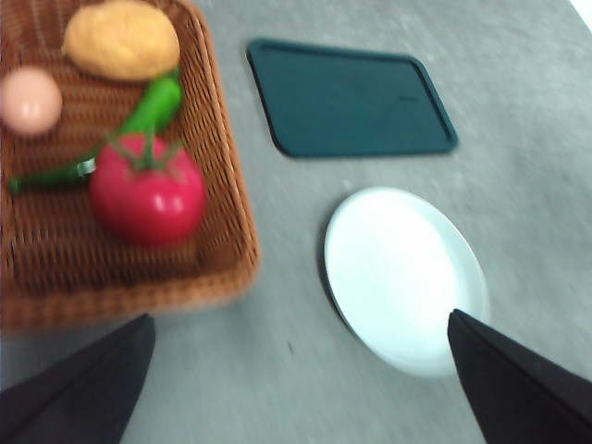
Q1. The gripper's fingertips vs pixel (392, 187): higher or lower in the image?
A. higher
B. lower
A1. B. lower

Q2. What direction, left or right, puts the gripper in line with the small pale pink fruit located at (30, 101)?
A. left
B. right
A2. A. left

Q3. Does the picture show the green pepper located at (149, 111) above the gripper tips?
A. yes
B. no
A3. A. yes

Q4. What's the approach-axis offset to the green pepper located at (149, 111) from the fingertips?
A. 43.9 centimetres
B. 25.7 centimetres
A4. B. 25.7 centimetres

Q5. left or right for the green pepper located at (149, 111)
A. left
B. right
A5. A. left

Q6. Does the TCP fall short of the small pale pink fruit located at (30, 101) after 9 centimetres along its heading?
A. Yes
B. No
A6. A. Yes

